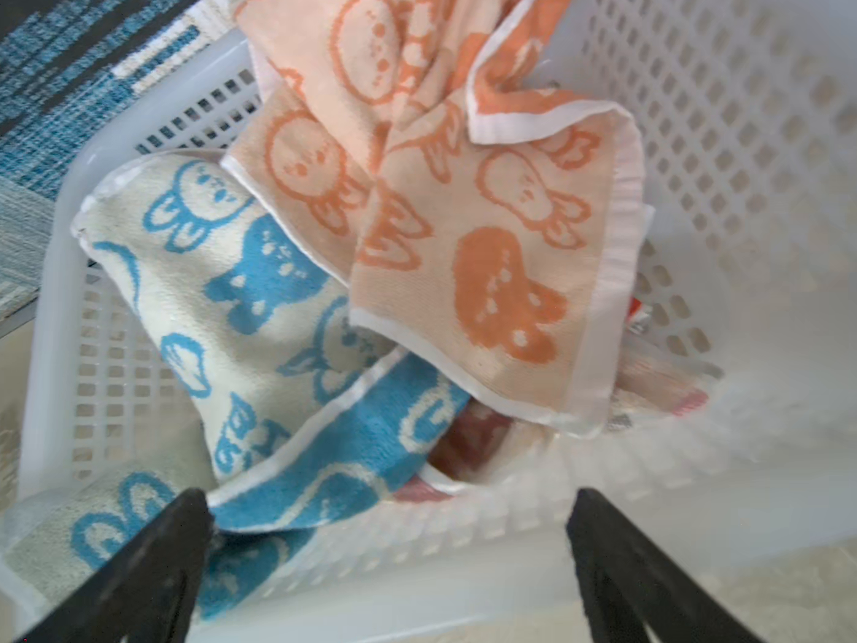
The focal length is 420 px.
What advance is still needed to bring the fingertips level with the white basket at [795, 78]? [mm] 85 millimetres
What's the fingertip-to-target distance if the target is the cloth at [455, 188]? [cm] 14.2 centimetres
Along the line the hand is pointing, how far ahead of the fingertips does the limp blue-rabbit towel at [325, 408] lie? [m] 0.068 metres
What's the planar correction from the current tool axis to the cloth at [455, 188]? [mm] 33 millimetres to the right, 36 millimetres up
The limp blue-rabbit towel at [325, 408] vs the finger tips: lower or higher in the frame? Higher
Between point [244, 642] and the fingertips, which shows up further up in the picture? The fingertips
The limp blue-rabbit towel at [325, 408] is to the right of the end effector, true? No
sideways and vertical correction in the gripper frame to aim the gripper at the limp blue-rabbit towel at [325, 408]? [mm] 25 millimetres to the left, 32 millimetres down
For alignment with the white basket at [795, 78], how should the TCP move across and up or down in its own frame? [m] 0.134 metres to the right, 0.082 metres up
